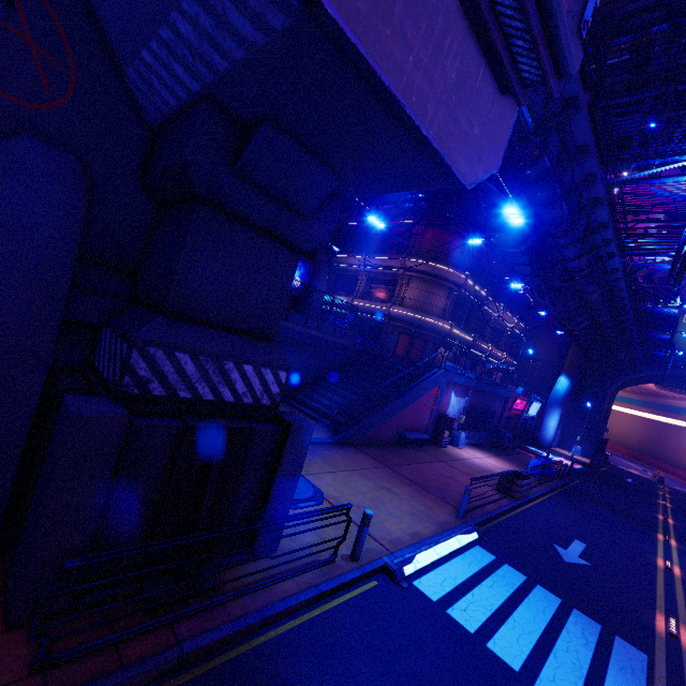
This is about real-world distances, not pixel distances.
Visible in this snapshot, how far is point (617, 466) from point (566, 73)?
52.2 m

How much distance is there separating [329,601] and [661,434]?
7342 cm

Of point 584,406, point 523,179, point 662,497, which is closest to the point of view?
point 523,179

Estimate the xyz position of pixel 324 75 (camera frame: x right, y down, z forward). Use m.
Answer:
(-0.21, -2.96, 3.80)

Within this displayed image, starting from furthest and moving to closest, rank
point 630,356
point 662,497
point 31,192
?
1. point 630,356
2. point 662,497
3. point 31,192

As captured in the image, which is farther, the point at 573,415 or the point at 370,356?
the point at 573,415

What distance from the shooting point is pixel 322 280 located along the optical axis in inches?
1124

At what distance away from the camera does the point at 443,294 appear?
31016 mm

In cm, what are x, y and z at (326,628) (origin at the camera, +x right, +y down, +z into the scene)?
(-28, 476, 571)

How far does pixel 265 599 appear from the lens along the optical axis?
18.6ft

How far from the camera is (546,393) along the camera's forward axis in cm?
4331

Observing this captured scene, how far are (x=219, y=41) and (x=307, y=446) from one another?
632cm

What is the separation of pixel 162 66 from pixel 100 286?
144 inches

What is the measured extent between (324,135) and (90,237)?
4.57 m

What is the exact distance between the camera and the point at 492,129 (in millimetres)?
5215

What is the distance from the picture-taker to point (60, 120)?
18.3 ft

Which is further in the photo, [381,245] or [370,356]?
[381,245]

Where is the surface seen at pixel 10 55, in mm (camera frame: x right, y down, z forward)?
(-4920, -4254, 5070)

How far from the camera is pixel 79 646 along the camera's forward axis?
4055mm

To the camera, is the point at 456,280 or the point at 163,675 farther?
the point at 456,280

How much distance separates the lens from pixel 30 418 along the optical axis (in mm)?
4930

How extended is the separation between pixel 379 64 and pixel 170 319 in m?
4.37

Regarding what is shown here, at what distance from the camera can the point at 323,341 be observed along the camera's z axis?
72.6 ft
